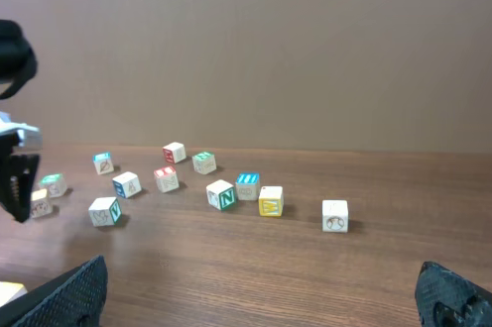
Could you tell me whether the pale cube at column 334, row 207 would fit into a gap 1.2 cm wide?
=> No.
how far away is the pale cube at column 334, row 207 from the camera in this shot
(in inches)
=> 15.7 in.
